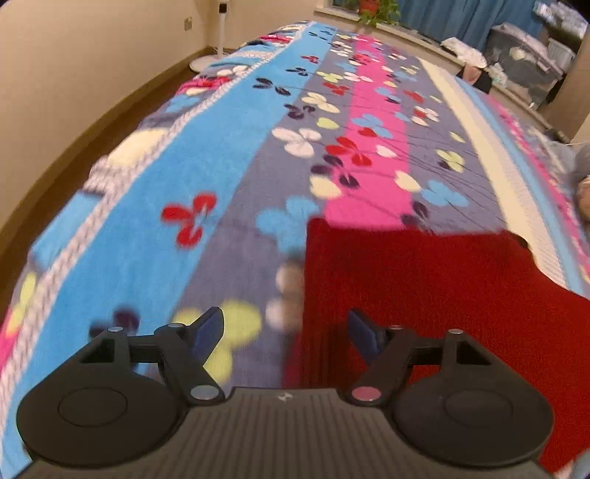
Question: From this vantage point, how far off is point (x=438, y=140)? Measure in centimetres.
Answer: Close to 45.6 centimetres.

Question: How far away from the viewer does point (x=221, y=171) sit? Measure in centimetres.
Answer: Point (x=221, y=171) sits about 28.8 centimetres away.

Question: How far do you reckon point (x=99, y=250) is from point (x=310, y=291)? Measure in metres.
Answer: Estimated: 0.188 metres.

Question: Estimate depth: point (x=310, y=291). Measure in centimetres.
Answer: About 18.8 centimetres from the camera.

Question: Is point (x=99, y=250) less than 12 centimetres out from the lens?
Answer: no

